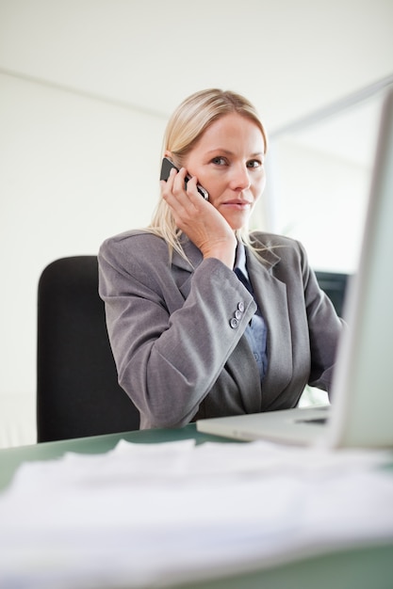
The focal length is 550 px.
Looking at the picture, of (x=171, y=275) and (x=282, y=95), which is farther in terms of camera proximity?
(x=282, y=95)

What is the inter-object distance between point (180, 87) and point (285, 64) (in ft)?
2.84

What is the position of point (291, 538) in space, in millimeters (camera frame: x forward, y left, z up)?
(256, -44, -113)

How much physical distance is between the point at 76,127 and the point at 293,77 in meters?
1.74

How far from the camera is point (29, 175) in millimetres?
4199

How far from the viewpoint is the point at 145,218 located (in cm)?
492

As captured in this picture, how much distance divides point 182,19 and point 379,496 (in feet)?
11.6

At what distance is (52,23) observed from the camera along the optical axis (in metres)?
3.45

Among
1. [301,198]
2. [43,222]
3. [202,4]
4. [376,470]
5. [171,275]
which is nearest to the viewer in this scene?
[376,470]

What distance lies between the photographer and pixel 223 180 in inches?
47.6

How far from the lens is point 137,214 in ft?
15.8

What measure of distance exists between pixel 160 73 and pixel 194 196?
3.33 m

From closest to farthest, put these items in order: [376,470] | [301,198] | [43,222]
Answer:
[376,470]
[43,222]
[301,198]

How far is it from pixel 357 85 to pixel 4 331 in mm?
3255

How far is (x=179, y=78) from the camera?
421cm

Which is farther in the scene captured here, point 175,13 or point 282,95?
point 282,95

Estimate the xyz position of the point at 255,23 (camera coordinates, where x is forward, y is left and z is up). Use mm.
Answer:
(3404, -366, 1675)

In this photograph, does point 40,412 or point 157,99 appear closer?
point 40,412

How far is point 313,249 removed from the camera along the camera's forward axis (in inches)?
236

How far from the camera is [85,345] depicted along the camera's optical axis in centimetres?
121

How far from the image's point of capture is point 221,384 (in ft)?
3.47

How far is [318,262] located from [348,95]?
2.15 meters

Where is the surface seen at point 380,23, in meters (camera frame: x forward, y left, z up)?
(3.43, -1.14, 1.69)
